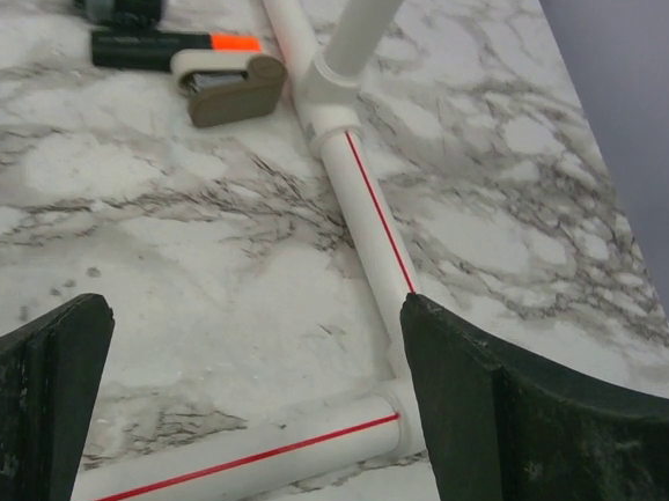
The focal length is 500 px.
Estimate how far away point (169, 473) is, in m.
0.187
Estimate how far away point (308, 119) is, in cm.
30.0
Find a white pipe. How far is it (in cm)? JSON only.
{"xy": [171, 483], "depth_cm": 18.6}
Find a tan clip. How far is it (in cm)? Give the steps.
Position in the image: (233, 82)
Edge pixels: (181, 89), (281, 89)
Apparent size = 281 - 181 = 100 px
Real size ≈ 6.1 cm
Distance from the camera = focal length * real size / apparent size = 500 * 6.1 / 100 = 30.5 cm
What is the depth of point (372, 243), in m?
0.264
